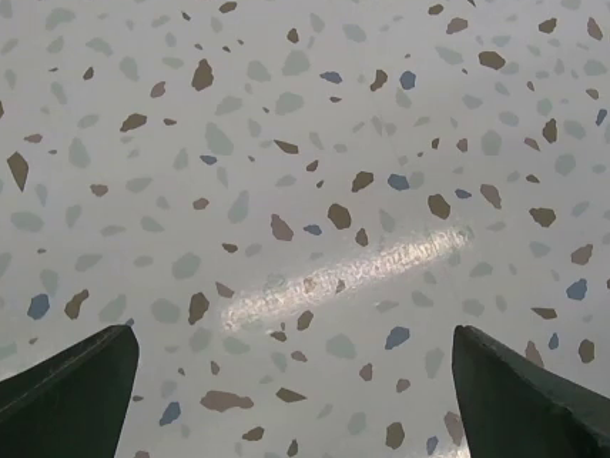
the surface at column 121, row 368 depth value = 136 mm
which farther the surface at column 315, row 219 vs the surface at column 606, row 66 = the surface at column 606, row 66
the surface at column 312, row 147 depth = 388 mm
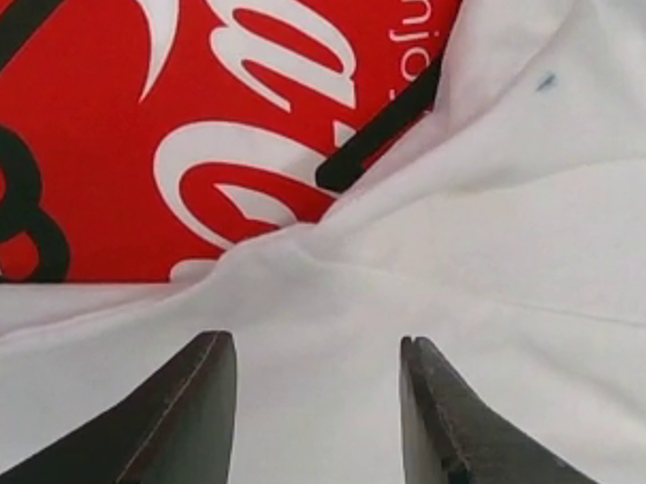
the surface at column 642, row 429 depth value = 243 mm
which farther the surface at column 446, row 414 vs the surface at column 491, row 107 = the surface at column 491, row 107
the surface at column 71, row 369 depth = 203 mm
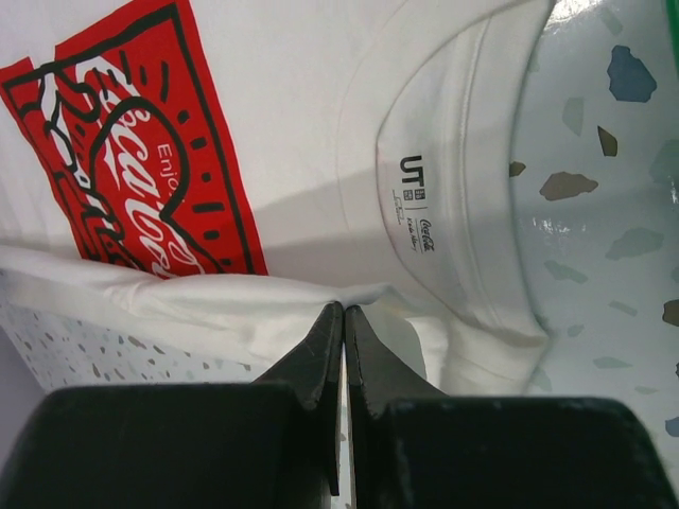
the surface at column 445, row 353 depth value = 236 mm
which farther the surface at column 471, row 144 vs the surface at column 479, row 330 = the surface at column 479, row 330
the surface at column 286, row 22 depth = 207 mm
